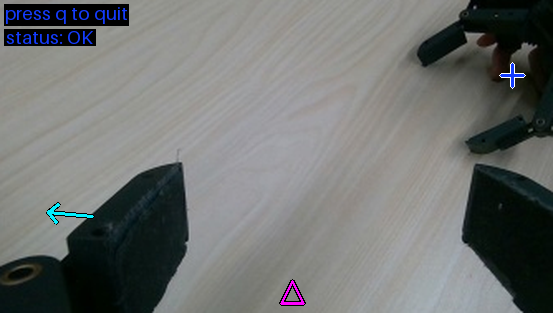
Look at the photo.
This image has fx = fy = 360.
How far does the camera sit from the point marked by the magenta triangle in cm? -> 20.7
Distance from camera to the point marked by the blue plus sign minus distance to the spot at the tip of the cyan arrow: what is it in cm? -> 9.9
